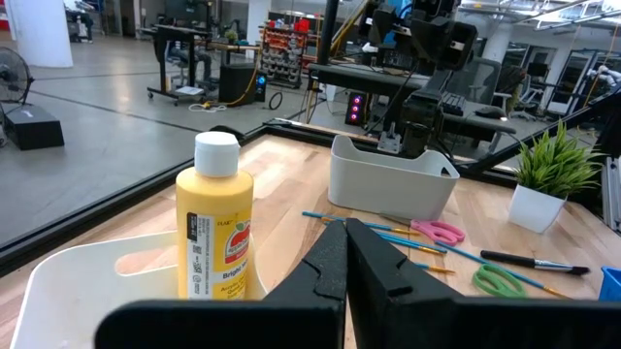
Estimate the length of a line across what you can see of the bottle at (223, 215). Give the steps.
Actual size ≈ 4.5 cm
Edge pixels: (177, 215), (250, 215)
Size in pixels = 250 - 177 = 73 px
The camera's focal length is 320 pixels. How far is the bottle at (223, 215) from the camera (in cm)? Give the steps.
Depth = focal length * actual size / size in pixels = 320 * 4.5 / 73 = 19.7 cm
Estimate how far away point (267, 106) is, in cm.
493.0
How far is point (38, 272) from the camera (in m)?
0.186
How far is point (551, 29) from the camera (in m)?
3.788
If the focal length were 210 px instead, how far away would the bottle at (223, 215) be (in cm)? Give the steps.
Depth = focal length * actual size / size in pixels = 210 * 4.5 / 73 = 12.9 cm
